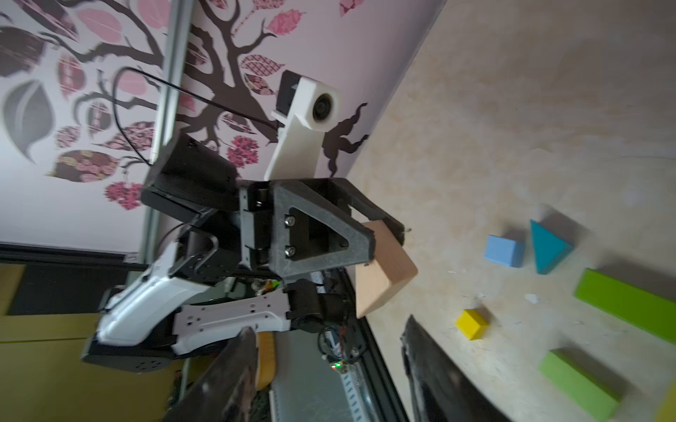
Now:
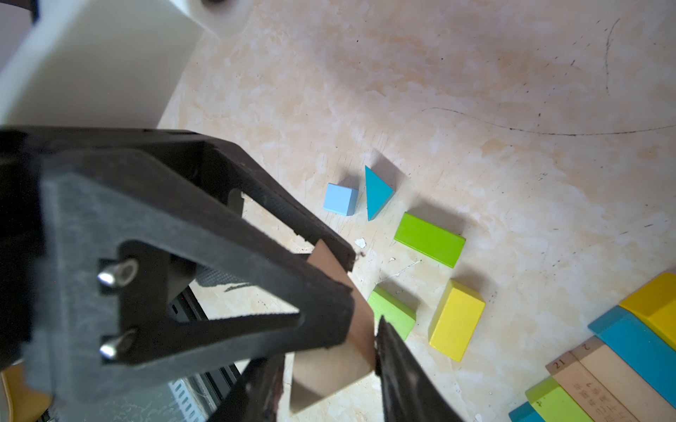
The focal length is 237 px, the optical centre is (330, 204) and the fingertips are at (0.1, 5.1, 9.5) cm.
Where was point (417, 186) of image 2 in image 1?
[608, 242]
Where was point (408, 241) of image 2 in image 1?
[594, 301]
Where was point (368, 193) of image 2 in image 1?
[535, 246]
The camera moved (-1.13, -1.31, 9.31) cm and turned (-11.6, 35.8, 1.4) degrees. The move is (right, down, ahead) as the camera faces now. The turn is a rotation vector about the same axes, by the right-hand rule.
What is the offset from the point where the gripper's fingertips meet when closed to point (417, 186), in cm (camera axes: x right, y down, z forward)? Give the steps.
Same point in image 1: (608, 242)
Lens distortion: small
Corrected for the turn = (608, 242) rotated by (11.6, -35.8, -1.4) degrees = (387, 185)
Parallax in x = 387 - 417 = -30 px
Pixels from centre = 387 - 330 = 57 px
Depth = (focal length * move right - pixels from centre * move ahead) / parallax = (237 * (-1.13) - 57 * 9.31) / (-30) = (-267.81 - 530.67) / (-30) = -798.48 / (-30) = 26.6 cm
Right of the camera ~ 9.8 cm
Down from the camera ~ -1.8 cm
From the fingertips = (right, down, depth) - fingertips = (9.8, -1.8, 26.6) - (0.1, 5.1, 9.5) = (9.7, -6.9, 17.1) cm
Would the fingertips close on that exact spot? no
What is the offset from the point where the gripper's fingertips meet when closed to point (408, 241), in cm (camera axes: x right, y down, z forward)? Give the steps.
Same point in image 1: (594, 301)
Lens distortion: small
Corrected for the turn = (594, 301) rotated by (11.6, -35.8, -1.4) degrees = (378, 224)
Parallax in x = 378 - 408 = -30 px
Pixels from centre = 378 - 330 = 48 px
Depth = (focal length * move right - pixels from centre * move ahead) / parallax = (237 * (-1.13) - 48 * 9.31) / (-30) = (-267.81 - 446.88) / (-30) = -714.69 / (-30) = 23.8 cm
Right of the camera ~ 7.9 cm
Down from the camera ~ 3.5 cm
From the fingertips = (right, down, depth) - fingertips = (7.9, 3.5, 23.8) - (0.1, 5.1, 9.5) = (7.8, -1.6, 14.3) cm
Would the fingertips close on that exact spot? no
